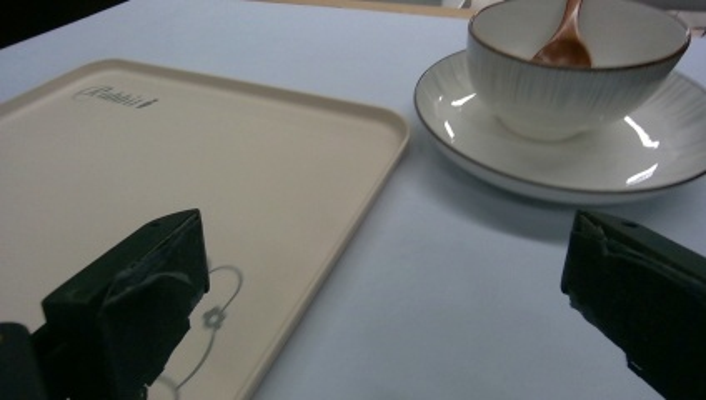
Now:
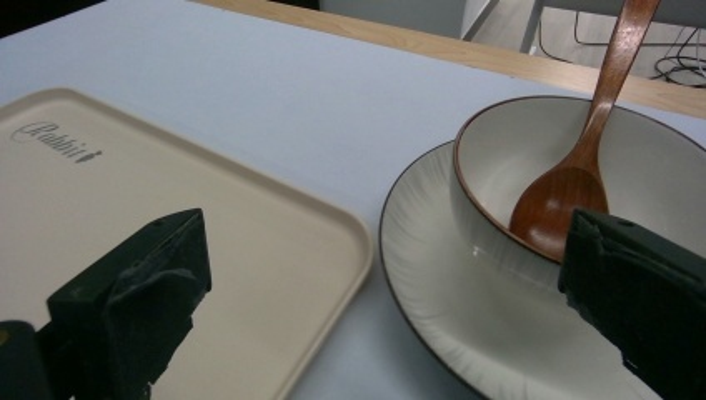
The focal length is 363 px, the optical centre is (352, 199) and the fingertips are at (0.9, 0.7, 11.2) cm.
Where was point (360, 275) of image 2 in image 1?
[399, 148]
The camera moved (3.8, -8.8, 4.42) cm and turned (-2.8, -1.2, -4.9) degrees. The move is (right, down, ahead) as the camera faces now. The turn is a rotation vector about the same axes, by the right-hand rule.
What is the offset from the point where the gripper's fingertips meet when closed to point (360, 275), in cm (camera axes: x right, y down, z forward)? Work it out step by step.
Match in image 1: (399, 148)
Lens distortion: small
Without the rotation = (399, 148) rotated by (2.8, 1.2, 4.9) degrees = (412, 134)
Shift in y = 134 − 275 = -141 px
Pixels from centre = 134 − 199 = -65 px
Depth = (focal length × move down − pixels from centre × move ahead) / shift = (363 × (-8.8) − (-65) × 4.42) / (-141) = (-3194.4 − (-287.3)) / (-141) = -2907.1 / (-141) = 20.6 cm
Right of the camera = (x − centre x) × depth / focal length = (360 − 352) × 20.6 / 363 = 0.5 cm
Down from the camera = (y − centre y) × depth / focal length = (275 − 199) × 20.6 / 363 = 4.3 cm
Offset = (right, down, depth) − fingertips = (0.5, 4.3, 20.6) − (0.9, 0.7, 11.2) = (-0.4, 3.6, 9.4) cm
Between the fingers? no
